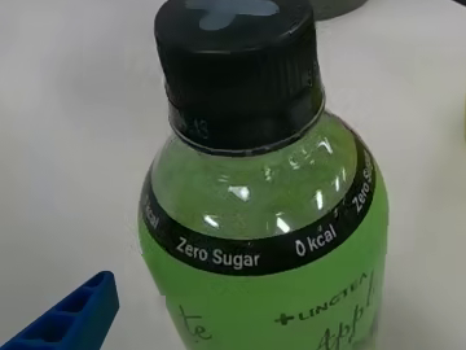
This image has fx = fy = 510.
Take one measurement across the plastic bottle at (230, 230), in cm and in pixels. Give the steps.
Actual span: about 5.9 cm
Endpoints: (139, 223), (386, 244)
Span in the image = sqrt((386 - 139)^2 + (244 - 223)^2) = 248 px
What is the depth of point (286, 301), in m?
0.107
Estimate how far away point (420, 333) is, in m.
0.259
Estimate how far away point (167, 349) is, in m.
0.259
